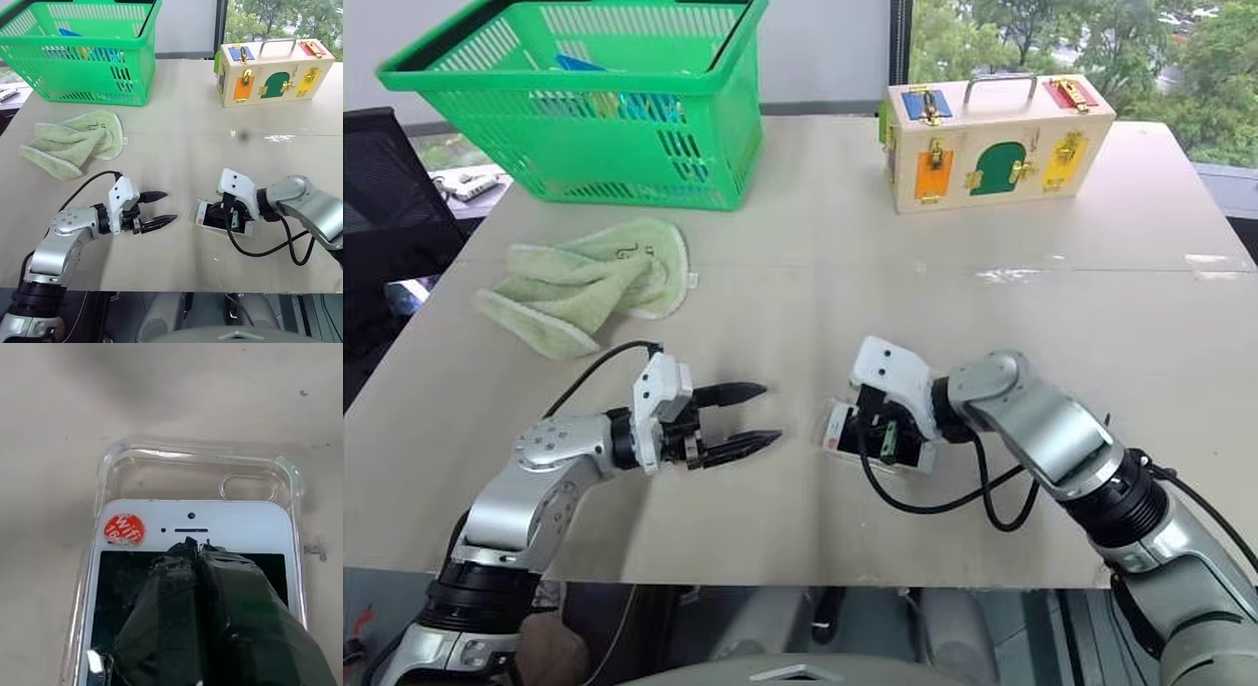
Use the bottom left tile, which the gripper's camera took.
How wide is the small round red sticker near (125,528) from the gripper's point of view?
0.5 inches.

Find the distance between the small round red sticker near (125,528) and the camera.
4.4 inches.

